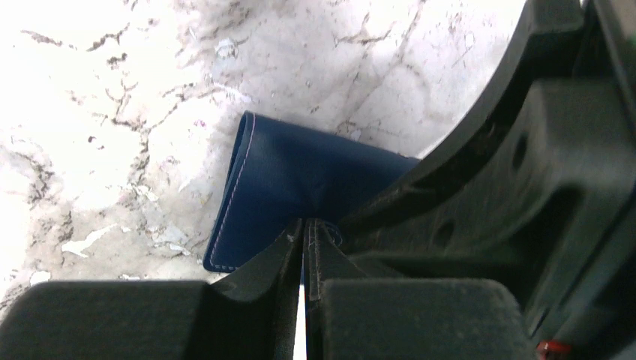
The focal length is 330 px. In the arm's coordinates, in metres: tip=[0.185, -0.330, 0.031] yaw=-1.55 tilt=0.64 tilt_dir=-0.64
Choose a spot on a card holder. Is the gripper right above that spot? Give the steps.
Card holder: at (286, 180)
Going straight down, the gripper lands at: (302, 221)
Gap right in the picture ~ -0.007 m
Gap up in the picture ~ 0.021 m
Picture right, in the arm's axes = (cos(yaw), sin(yaw)) = (cos(-1.55), sin(-1.55)) = (0.021, -1.000)
Picture up, in the arm's axes = (-sin(yaw), cos(yaw)) = (1.000, 0.021)
Move = gap right * picture right + gap up * picture up = -0.007 * (0.021, -1.000) + 0.021 * (1.000, 0.021) = (0.021, 0.007) m
Goal = tip + move = (0.185, -0.330) + (0.021, 0.007) = (0.206, -0.323) m
Distance to move = sqrt(0.021**2 + 0.007**2) = 0.022 m
Lined up (within 0.02 m)? 0.022 >= 0.02, so no
